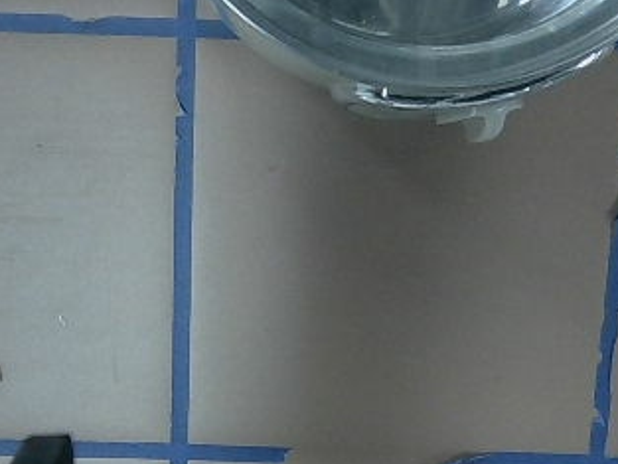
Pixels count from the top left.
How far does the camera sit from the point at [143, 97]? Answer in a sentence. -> From where the picture was taken, the point at [143, 97] is about 49.4 cm away.
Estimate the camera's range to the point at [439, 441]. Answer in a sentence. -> The estimated depth of the point at [439, 441] from the camera is 53.3 cm.
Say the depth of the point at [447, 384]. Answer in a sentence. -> The depth of the point at [447, 384] is 52.7 cm.
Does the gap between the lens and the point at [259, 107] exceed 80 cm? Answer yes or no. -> No
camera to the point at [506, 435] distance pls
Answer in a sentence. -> The point at [506, 435] appears at a camera distance of 53.4 cm.
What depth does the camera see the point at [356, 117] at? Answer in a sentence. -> In camera coordinates, the point at [356, 117] has a depth of 49.8 cm.
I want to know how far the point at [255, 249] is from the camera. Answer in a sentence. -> The point at [255, 249] appears at a camera distance of 51.0 cm.
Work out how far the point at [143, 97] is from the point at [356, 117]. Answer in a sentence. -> The Euclidean distance from the point at [143, 97] to the point at [356, 117] measures 11.5 cm.
